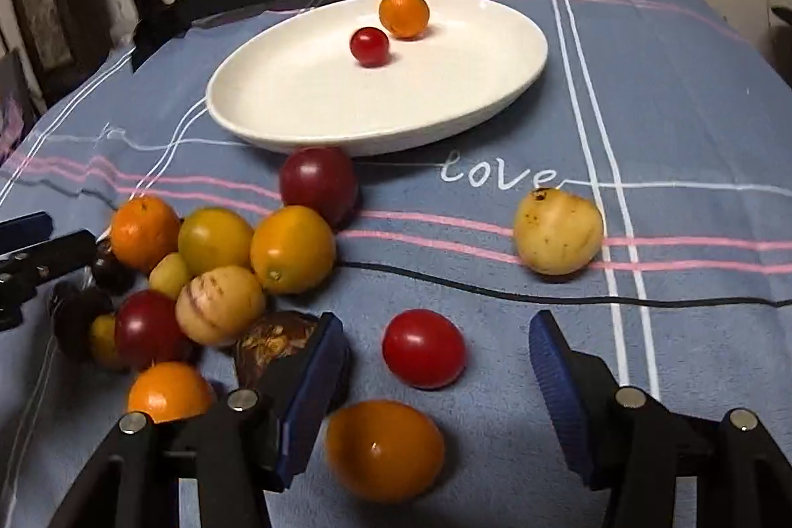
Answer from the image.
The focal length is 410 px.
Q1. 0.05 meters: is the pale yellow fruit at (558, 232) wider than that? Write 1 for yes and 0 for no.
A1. 0

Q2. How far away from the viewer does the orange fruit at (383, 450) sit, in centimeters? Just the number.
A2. 10.2

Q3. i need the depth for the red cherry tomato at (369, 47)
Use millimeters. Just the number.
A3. 294

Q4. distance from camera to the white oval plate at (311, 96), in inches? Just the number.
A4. 11.2

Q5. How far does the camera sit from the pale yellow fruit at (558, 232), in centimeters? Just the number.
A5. 15.6

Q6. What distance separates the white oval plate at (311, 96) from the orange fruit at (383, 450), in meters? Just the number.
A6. 0.253

